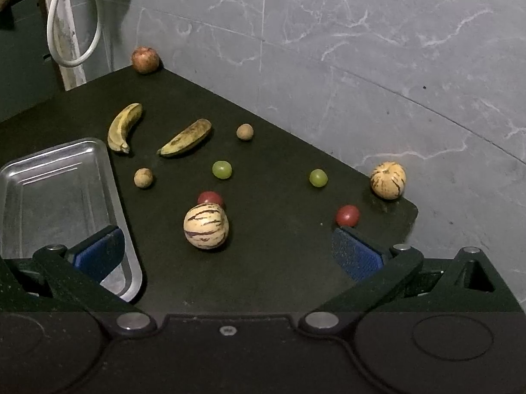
What's the distance between the metal tray located at column 56, row 195 and the red fruit located at column 347, row 216? 40.9 centimeters
Depth reading at the striped yellow melon located at column 206, row 224? 34.2 centimeters
Quick one: is the striped yellow melon located at column 206, row 224 under 7.1 centimeters wide? Reply YES or NO. YES
